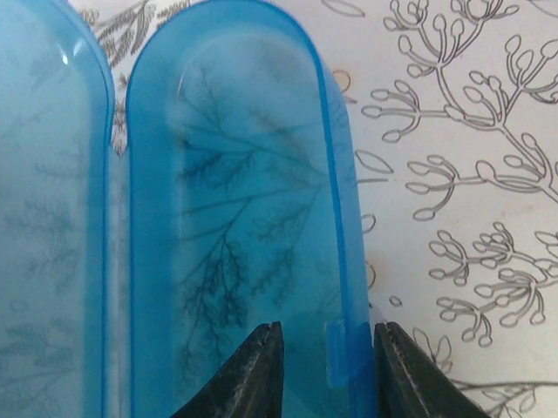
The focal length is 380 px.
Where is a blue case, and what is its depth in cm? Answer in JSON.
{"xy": [248, 259], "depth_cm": 10.7}
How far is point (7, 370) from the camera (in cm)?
11.5
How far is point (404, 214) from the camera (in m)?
0.10
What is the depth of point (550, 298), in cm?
9.3
